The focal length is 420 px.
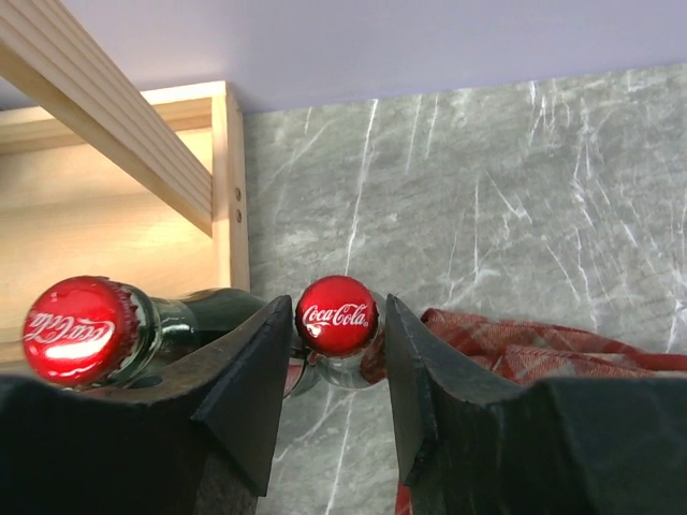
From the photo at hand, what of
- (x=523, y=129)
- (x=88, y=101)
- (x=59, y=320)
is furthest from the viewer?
(x=523, y=129)

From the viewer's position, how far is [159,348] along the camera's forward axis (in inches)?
4.87

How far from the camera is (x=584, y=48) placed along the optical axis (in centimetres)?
40.0

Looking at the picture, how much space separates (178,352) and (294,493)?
0.267m

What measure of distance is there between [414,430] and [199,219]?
0.306 metres

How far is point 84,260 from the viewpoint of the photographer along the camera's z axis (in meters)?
0.406

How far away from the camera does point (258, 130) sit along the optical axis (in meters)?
0.437

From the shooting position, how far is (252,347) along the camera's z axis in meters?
0.098

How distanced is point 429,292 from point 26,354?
320 mm

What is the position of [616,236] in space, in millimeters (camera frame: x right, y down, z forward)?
(245, -17, 387)

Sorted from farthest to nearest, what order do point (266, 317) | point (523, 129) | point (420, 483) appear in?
1. point (523, 129)
2. point (266, 317)
3. point (420, 483)

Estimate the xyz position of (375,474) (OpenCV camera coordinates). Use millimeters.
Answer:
(19, 181, 347)

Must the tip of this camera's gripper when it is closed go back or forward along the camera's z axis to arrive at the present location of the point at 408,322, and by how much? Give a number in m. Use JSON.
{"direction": "back", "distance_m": 0.033}

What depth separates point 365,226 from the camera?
403mm

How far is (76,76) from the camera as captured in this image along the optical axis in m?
0.198

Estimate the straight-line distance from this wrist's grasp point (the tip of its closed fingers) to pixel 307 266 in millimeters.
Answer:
250

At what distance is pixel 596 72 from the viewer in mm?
432

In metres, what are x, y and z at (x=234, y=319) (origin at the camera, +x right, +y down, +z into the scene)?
(-0.048, 0.026, 0.173)

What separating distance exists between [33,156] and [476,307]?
18.66 inches

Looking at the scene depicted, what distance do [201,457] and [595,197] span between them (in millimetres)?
427

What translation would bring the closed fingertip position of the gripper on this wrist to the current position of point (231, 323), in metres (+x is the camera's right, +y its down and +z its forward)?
(-0.043, 0.009, 0.021)

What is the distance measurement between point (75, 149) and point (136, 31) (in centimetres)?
16.6

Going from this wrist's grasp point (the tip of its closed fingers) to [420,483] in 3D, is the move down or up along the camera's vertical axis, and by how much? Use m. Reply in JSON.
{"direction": "down", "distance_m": 0.021}

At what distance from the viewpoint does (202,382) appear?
0.075 m

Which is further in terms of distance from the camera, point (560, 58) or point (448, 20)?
point (560, 58)

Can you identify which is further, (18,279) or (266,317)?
(18,279)
